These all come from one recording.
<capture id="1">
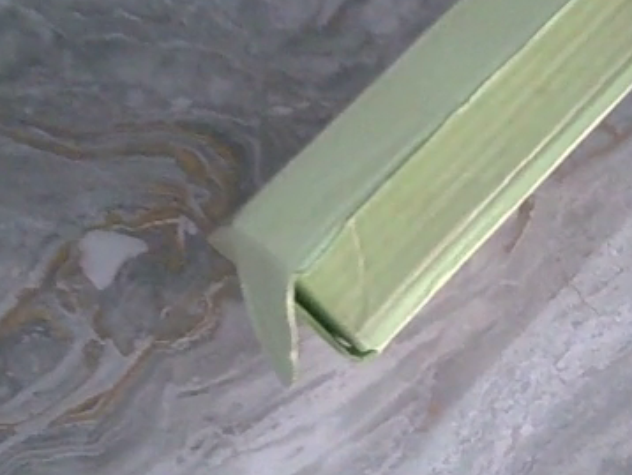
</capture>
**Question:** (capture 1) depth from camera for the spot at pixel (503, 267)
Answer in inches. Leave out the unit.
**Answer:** 10.1

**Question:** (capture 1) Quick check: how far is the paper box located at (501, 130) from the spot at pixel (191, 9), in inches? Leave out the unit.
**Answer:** 5.6

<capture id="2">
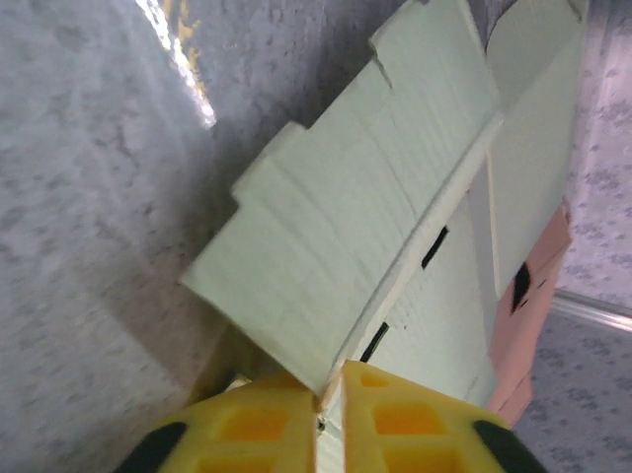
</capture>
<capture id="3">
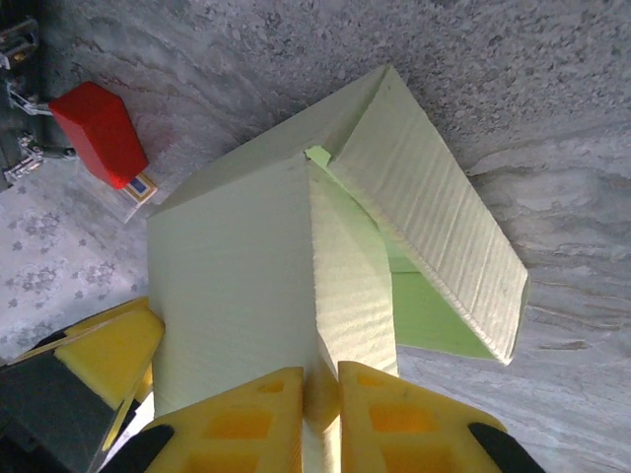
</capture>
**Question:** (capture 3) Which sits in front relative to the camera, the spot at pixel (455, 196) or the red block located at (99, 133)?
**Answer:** spot at pixel (455, 196)

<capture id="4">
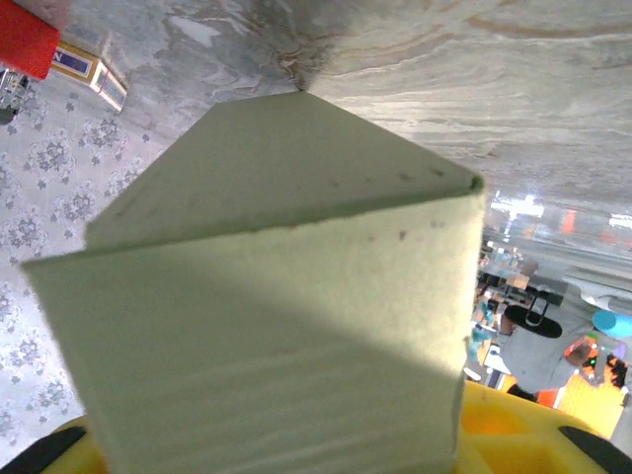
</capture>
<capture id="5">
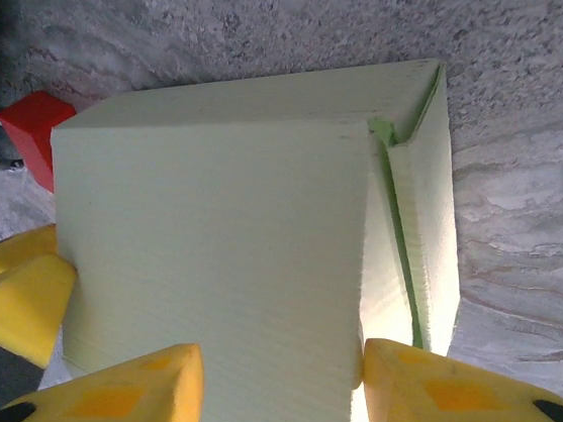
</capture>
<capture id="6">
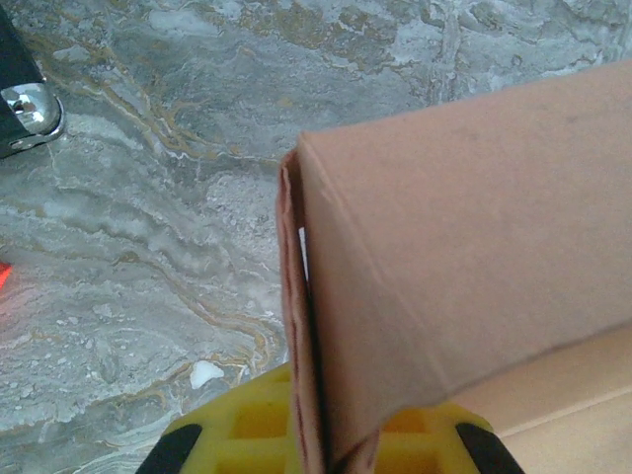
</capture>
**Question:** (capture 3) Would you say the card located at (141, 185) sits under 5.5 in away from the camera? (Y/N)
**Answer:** N

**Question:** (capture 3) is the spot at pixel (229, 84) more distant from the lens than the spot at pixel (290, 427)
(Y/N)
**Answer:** Y

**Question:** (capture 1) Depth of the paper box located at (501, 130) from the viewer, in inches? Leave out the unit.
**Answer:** 5.7

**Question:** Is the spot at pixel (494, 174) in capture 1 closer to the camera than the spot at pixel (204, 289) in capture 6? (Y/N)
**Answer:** Y

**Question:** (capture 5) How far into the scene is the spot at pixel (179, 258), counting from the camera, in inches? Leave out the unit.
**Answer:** 4.9

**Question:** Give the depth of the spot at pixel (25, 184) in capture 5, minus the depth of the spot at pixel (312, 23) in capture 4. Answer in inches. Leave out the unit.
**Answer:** 10.8

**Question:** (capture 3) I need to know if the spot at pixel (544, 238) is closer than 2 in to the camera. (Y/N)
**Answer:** N

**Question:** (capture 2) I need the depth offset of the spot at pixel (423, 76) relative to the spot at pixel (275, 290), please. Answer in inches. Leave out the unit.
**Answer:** 0.8

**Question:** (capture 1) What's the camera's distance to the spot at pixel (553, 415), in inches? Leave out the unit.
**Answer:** 10.1

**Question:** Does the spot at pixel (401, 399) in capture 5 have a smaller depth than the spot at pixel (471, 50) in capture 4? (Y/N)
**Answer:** Y

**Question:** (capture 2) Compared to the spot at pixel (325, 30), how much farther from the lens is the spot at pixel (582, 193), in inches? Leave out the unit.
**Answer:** 22.0

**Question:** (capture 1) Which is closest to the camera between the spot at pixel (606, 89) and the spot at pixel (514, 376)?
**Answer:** spot at pixel (606, 89)

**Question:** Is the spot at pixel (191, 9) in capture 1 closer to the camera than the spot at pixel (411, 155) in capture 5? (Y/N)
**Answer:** N

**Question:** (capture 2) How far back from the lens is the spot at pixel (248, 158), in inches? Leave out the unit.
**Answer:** 3.0

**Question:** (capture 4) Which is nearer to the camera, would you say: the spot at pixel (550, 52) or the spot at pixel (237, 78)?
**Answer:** spot at pixel (550, 52)

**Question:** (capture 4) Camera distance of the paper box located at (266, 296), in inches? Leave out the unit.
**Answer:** 1.7

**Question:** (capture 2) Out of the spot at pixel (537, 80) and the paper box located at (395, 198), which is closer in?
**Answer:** paper box located at (395, 198)

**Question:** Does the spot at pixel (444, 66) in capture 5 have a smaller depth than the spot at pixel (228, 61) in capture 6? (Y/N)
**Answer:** Y

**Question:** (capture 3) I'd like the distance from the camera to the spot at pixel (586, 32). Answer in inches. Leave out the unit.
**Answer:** 3.5

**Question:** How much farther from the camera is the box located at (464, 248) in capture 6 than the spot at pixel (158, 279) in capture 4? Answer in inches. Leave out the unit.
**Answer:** 1.0

